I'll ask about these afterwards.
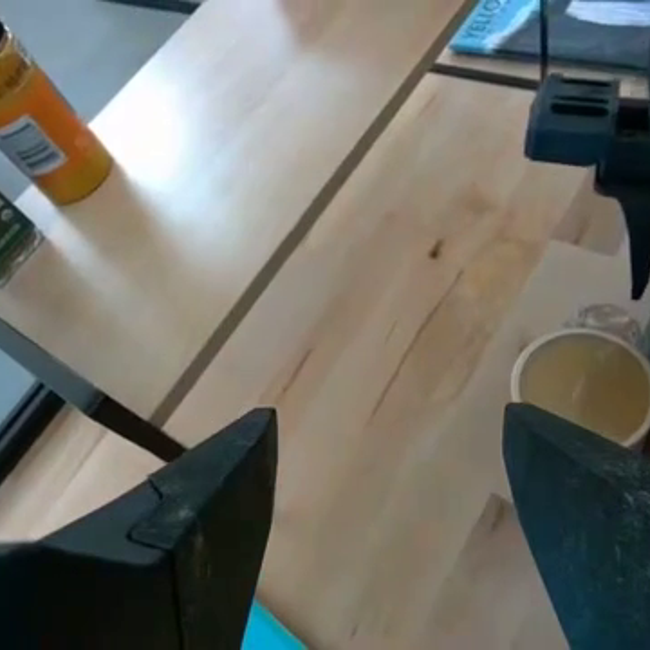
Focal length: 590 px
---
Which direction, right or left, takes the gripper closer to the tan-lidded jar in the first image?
Right.
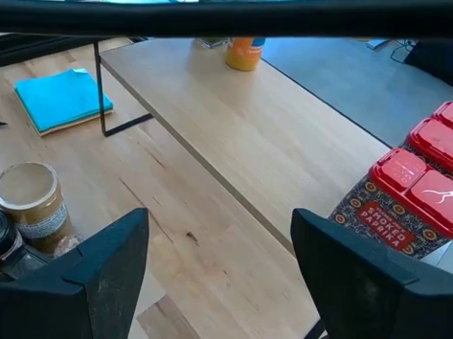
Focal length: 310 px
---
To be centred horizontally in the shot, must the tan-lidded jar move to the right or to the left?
Right.
